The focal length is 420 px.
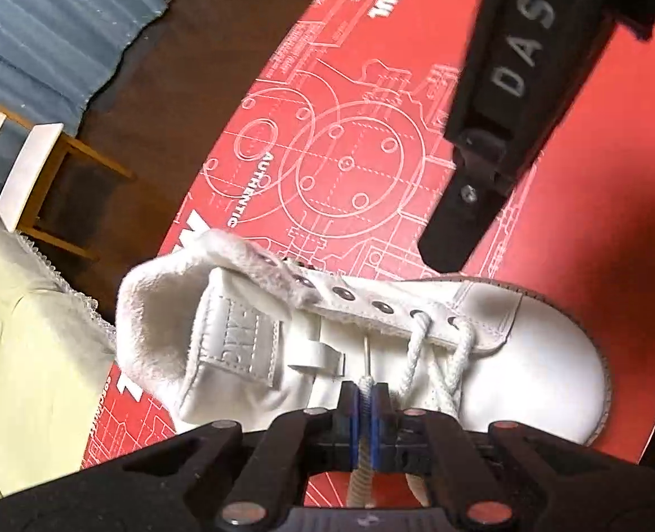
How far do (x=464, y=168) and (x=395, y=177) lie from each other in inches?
7.08

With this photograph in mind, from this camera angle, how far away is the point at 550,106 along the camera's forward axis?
0.078 metres

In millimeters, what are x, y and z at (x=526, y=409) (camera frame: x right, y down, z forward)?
(84, 61, 156)

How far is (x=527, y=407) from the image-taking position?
15.6cm

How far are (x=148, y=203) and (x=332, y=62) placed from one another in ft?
4.217

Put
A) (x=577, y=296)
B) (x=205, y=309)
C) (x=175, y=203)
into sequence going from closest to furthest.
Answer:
(x=205, y=309) → (x=577, y=296) → (x=175, y=203)

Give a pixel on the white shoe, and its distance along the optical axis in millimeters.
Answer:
(376, 338), 162 millimeters

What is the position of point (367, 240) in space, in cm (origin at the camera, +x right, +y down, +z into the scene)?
(2.7, -1.7, 28.1)

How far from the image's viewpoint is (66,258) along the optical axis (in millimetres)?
1611

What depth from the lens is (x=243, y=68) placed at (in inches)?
57.23

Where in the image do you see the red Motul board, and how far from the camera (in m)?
(629, 168), 0.218 m

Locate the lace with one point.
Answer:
(366, 383)

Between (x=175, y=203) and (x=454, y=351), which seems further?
(x=175, y=203)

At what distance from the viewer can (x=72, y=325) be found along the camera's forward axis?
0.950 metres

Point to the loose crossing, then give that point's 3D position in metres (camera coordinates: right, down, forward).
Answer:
[444, 390], at (0.045, 0.049, 0.155)

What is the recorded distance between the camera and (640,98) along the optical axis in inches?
8.84

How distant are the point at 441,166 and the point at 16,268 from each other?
55.59 inches

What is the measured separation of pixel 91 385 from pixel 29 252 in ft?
3.205

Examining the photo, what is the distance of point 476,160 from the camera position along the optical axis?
10.1cm

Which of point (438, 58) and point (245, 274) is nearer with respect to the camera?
point (245, 274)

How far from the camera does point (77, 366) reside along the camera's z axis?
2.566 feet
